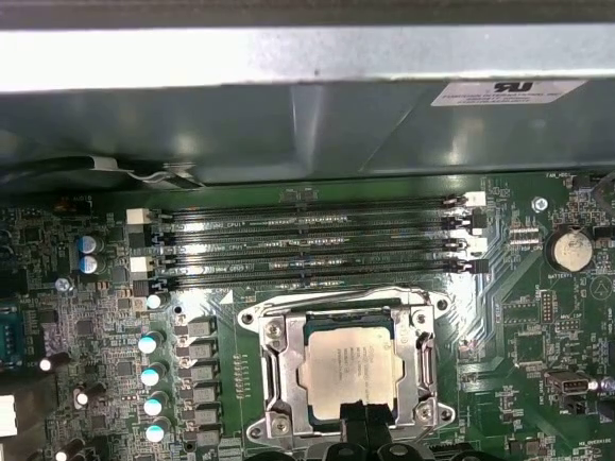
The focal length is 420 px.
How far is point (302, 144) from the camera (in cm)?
14.2
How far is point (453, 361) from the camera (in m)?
0.213
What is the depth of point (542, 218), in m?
0.213
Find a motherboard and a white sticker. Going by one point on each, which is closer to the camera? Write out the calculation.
Motherboard: at (204, 324), depth ≈ 19.5 cm
White sticker: at (461, 92), depth ≈ 9.4 cm
Comparison: 9.4 < 19.5
Closer to the camera: white sticker
